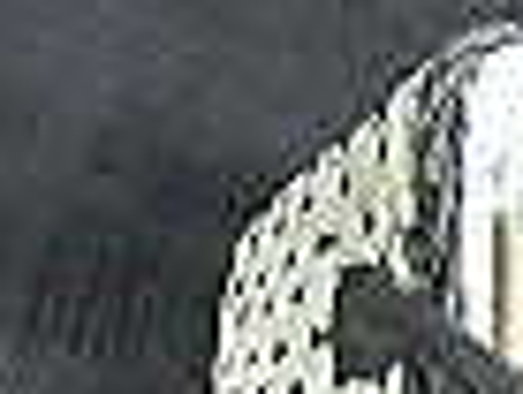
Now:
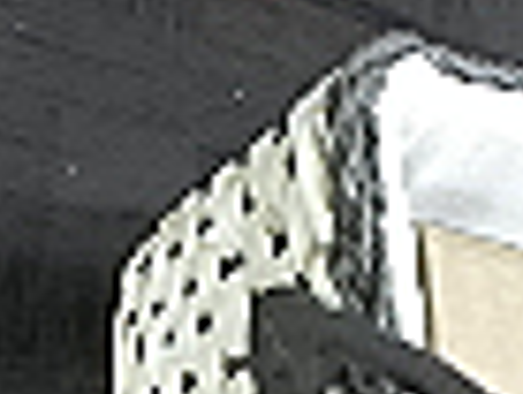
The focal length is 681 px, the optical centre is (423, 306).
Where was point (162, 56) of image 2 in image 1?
[326, 35]
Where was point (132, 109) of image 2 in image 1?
[284, 92]
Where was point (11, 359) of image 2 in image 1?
[110, 372]
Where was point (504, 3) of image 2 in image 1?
out of view
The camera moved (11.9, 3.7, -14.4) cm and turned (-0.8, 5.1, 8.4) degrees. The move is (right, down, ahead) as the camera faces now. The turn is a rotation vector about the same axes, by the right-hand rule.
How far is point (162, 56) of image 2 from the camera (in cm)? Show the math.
Same point in image 1: (326, 35)
Lens distortion: small
Without the rotation = (326, 35) rotated by (0.8, -5.1, -8.4) degrees = (222, 41)
Disparity in x = 222 - 162 = 60 px
Pixels from centre = 222 - 423 = -201 px
Depth = (focal length * move right - pixels from centre * move ahead) / disparity = (681 * 11.9 - (-201) * (-14.4)) / 60 = (8103.9 - 2894.4) / 60 = 5209.5 / 60 = 86.8 cm
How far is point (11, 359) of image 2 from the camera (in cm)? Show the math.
Same point in image 1: (110, 372)
Lens distortion: small
Without the rotation = (110, 372) rotated by (0.8, -5.1, -8.4) degrees = (47, 417)
Disparity in y = 417 - 359 = 58 px
Pixels from centre = 417 - 306 = 111 px
Depth = (focal length * move down - pixels from centre * move ahead) / disparity = (681 * 3.7 - 111 * (-14.4)) / 58 = (2519.7 - (-1598.4)) / 58 = 4118.1 / 58 = 71.0 cm
